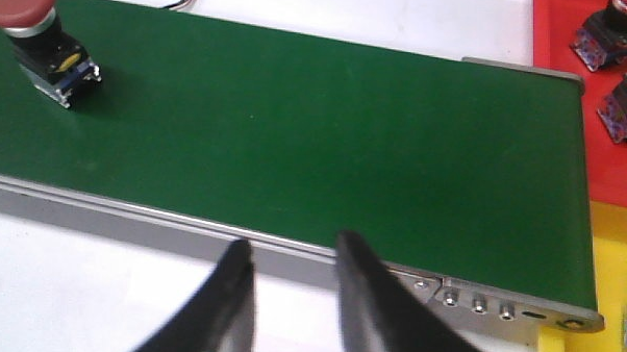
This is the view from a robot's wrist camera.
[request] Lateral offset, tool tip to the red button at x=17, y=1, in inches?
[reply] Left: 5.7 inches
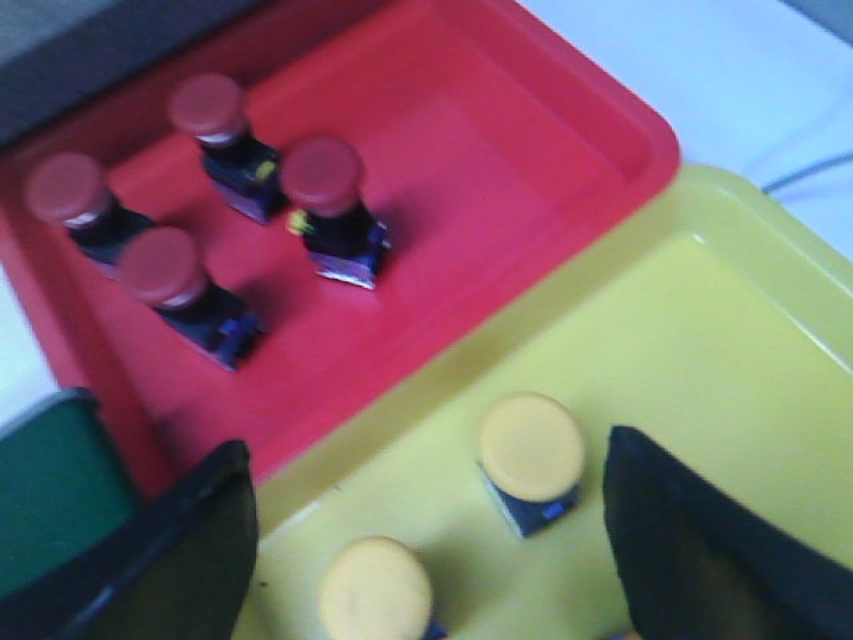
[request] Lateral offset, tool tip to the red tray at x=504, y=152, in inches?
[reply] Right: 1.9 inches
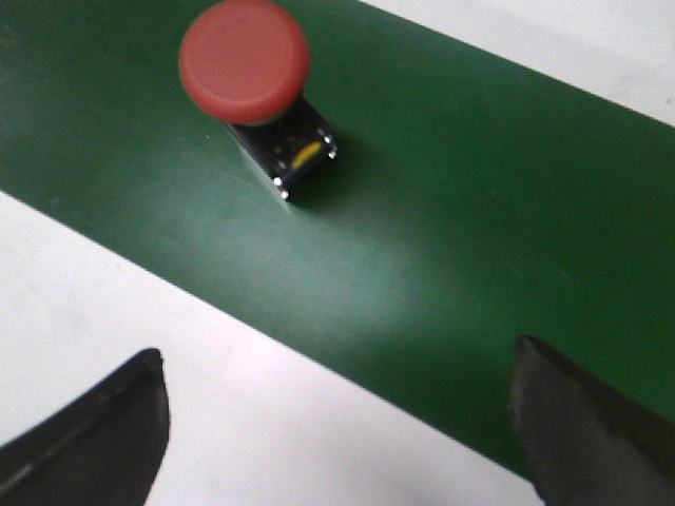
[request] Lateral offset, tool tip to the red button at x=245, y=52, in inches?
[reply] Left: 1.0 inches
